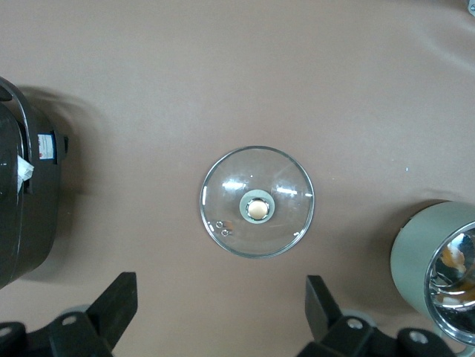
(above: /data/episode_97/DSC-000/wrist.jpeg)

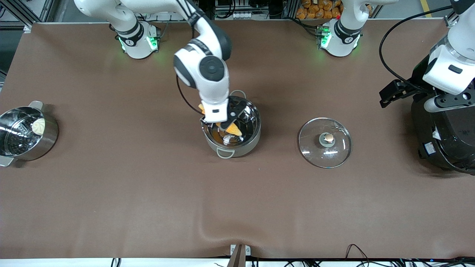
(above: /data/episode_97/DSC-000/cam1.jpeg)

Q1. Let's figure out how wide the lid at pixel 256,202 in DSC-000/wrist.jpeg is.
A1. 9.4 inches

